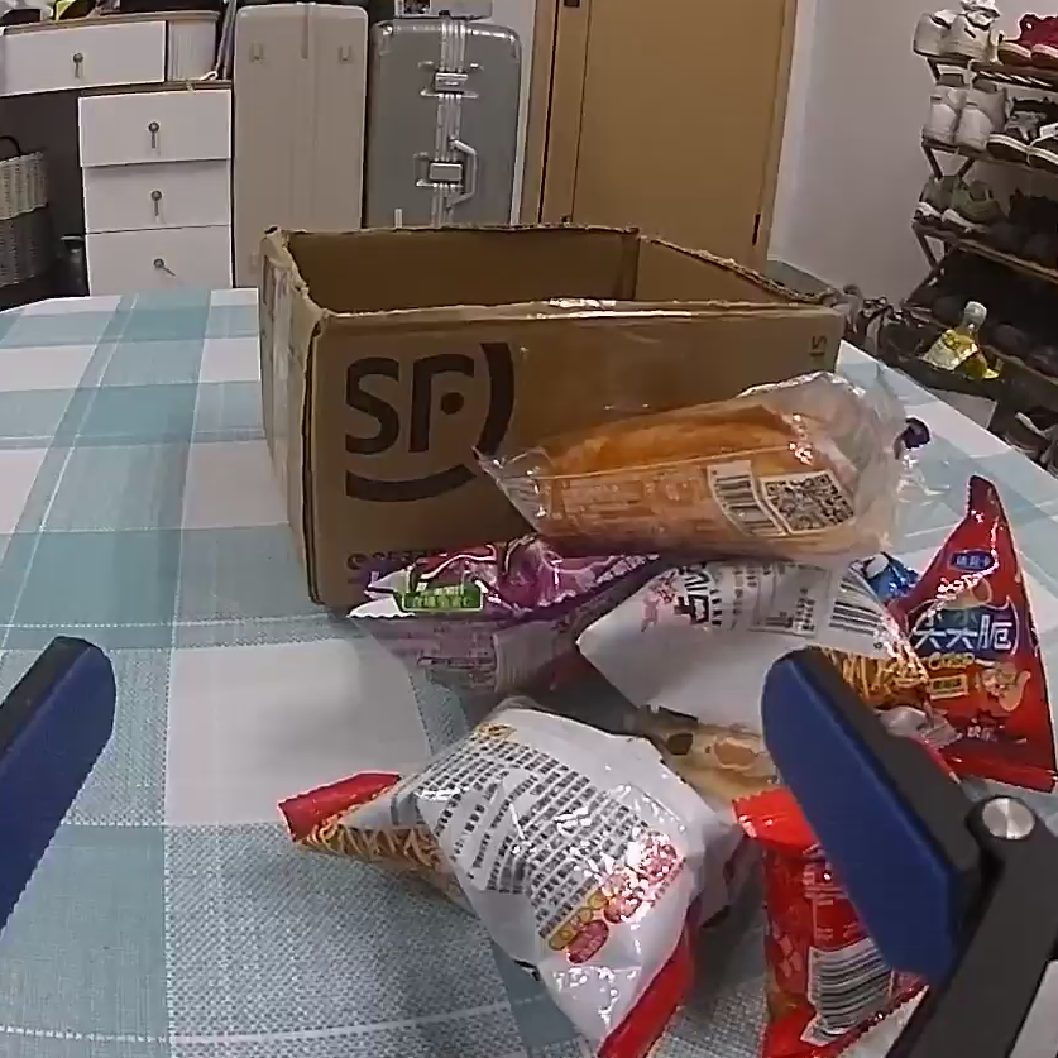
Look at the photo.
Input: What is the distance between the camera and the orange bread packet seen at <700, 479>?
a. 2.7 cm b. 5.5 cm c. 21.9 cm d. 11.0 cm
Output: c
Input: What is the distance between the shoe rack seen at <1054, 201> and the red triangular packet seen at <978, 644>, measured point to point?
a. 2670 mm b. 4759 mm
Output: a
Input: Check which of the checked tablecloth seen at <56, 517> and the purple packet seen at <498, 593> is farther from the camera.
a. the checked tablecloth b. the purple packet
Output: a
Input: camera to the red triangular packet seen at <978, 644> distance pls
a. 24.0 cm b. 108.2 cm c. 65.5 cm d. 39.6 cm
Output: a
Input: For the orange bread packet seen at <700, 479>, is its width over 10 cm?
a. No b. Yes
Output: a
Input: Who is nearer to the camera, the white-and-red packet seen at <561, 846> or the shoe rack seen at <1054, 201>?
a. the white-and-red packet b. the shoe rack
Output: a
